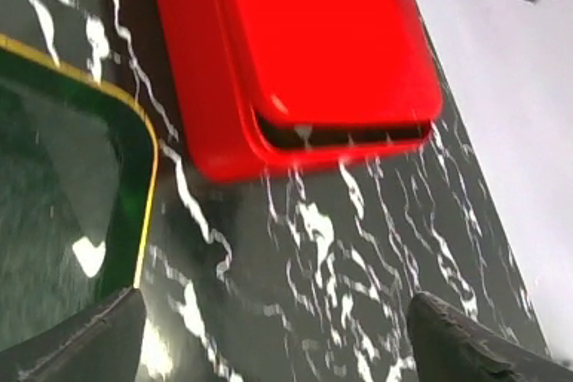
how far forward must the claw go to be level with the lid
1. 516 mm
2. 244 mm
2

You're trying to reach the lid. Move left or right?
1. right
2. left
1

